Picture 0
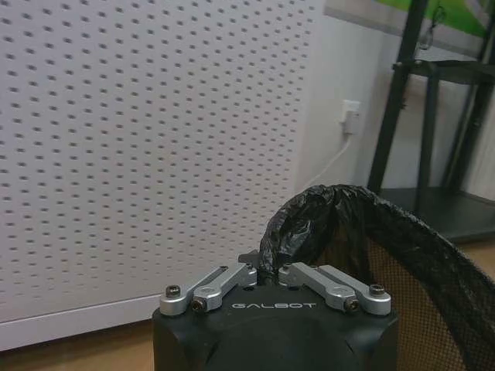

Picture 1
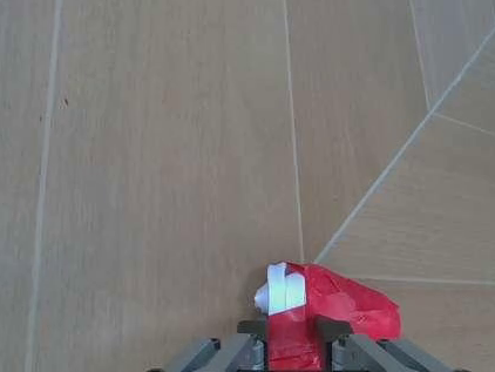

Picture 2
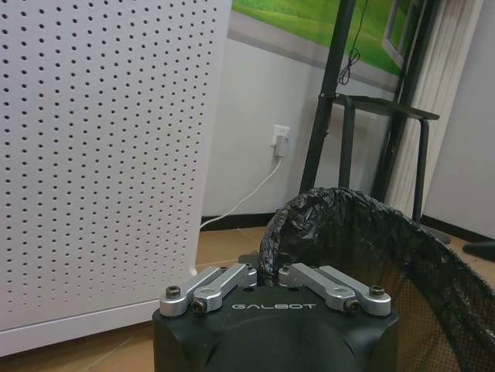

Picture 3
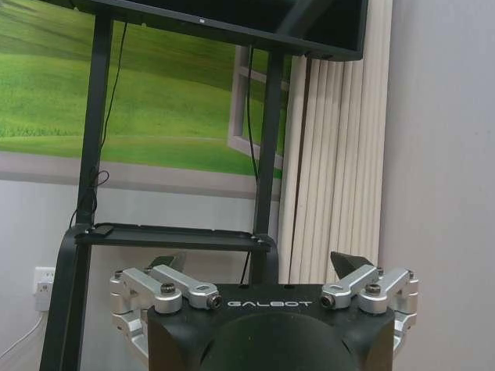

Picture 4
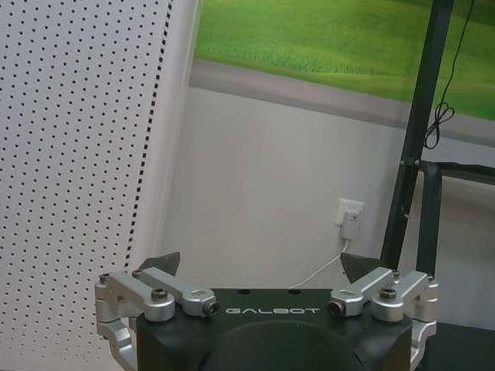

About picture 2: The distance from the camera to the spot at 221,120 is 106.3 centimeters.
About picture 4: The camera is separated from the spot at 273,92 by 102.5 centimeters.
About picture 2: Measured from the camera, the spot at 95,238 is 45.9 centimeters away.
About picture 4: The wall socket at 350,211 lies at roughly 107.9 centimeters from the camera.
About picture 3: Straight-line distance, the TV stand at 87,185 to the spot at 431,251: 100.9 centimeters.
